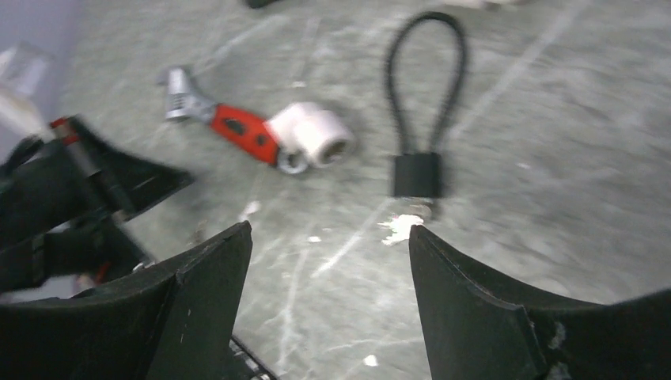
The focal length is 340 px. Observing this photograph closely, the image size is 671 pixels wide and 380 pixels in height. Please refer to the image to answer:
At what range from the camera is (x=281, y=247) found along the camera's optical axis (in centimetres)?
31.9

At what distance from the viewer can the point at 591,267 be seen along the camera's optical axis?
0.198 metres

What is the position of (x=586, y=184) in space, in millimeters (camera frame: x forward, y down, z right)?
(202, -3, 145)

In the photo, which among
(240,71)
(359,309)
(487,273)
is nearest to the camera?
(487,273)

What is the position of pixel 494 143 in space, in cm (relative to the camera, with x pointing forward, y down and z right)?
(22.9, -3.0, 10.3)

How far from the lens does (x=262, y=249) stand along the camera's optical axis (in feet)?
1.084

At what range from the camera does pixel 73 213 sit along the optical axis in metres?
0.288

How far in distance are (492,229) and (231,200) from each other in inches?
9.88

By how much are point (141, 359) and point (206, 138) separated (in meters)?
0.345

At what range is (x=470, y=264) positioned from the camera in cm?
9.7

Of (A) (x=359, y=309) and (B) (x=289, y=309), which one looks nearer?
(A) (x=359, y=309)

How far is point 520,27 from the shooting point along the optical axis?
225 millimetres

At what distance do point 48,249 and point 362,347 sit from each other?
40.3 centimetres

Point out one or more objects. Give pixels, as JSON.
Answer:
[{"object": "black cable lock", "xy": [417, 175]}]

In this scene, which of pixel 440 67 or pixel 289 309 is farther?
pixel 289 309

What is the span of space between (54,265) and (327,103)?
0.399 meters

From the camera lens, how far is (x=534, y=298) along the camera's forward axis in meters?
0.069

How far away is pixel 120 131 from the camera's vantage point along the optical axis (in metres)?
0.482
